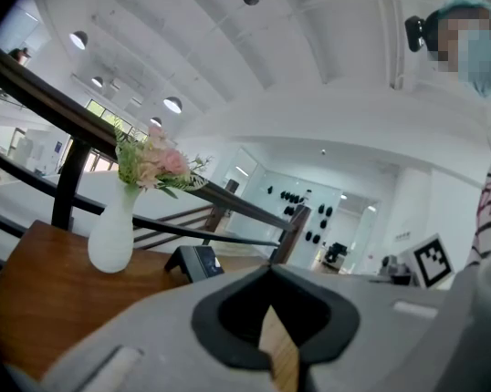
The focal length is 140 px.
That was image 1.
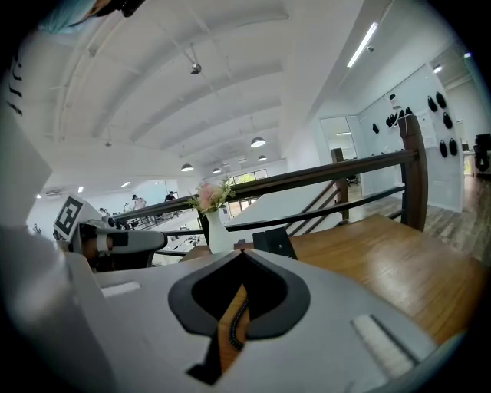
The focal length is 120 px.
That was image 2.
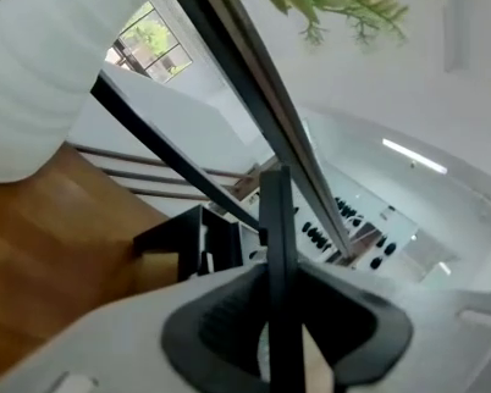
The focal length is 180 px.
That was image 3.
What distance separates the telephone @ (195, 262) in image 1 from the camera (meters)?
approximately 0.44 meters

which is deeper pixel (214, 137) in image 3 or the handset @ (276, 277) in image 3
pixel (214, 137) in image 3

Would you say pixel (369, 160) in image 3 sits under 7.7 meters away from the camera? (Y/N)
Y

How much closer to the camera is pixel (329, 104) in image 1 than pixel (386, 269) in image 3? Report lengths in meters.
1.22 meters

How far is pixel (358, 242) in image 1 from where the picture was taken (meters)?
approximately 3.05 meters

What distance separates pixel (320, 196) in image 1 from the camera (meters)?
approximately 3.64 meters

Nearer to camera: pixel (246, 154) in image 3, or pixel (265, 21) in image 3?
pixel (246, 154) in image 3

